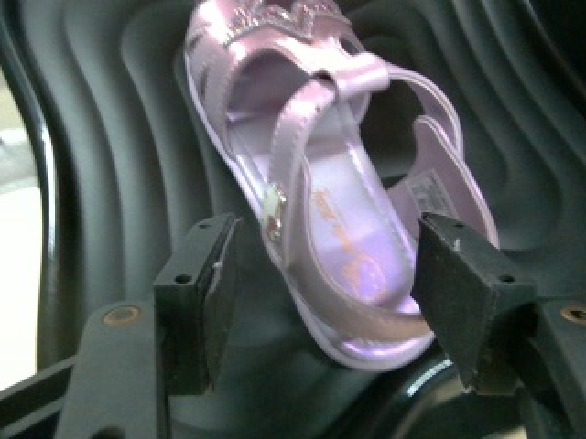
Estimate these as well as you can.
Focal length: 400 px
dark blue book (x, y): not in view
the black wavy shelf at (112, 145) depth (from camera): 17.4 cm
